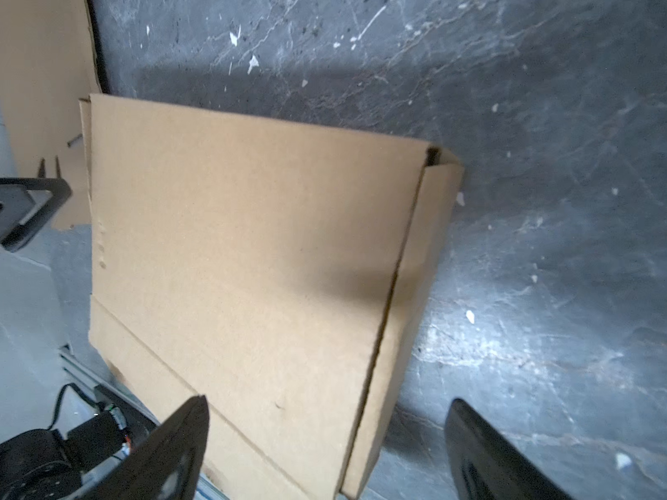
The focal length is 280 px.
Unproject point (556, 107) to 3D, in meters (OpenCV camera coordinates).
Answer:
(0.089, -0.053, 0.114)

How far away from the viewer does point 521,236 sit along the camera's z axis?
12.8cm

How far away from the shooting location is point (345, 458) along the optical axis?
132 mm

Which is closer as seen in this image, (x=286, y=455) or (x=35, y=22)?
(x=286, y=455)

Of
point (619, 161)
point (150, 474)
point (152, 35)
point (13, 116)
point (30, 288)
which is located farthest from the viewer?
point (30, 288)

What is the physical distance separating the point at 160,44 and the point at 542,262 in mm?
310

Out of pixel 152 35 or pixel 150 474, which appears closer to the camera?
pixel 150 474

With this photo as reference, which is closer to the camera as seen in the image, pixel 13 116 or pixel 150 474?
pixel 150 474

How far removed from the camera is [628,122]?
105 mm

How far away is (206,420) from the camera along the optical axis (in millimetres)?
94

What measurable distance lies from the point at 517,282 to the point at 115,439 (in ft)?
1.852

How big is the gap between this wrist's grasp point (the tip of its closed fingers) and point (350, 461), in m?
0.059

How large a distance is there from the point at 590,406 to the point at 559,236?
0.237 ft

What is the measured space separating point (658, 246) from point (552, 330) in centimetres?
4.6

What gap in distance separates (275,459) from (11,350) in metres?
0.736

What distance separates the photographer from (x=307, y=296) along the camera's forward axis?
129 millimetres

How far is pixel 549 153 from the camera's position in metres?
0.118

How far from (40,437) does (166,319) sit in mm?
378

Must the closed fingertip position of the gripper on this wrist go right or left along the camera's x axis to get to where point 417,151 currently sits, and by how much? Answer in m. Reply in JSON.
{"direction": "right", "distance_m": 0.032}

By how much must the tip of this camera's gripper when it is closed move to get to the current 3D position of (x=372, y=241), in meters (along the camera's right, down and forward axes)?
(0.018, -0.053, 0.016)

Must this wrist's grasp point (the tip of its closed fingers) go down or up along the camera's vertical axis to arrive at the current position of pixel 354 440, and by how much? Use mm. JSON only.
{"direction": "down", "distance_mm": 32}

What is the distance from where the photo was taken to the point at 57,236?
472 mm

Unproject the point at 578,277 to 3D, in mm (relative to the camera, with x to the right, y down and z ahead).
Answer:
(103, 11, 120)

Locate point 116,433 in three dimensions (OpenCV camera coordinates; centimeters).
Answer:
(-33.1, 26.3, 41.9)

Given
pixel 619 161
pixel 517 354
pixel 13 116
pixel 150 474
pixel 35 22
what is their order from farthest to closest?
pixel 13 116, pixel 35 22, pixel 517 354, pixel 619 161, pixel 150 474

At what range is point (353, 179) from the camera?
11.1 cm

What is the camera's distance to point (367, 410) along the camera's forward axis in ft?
0.405
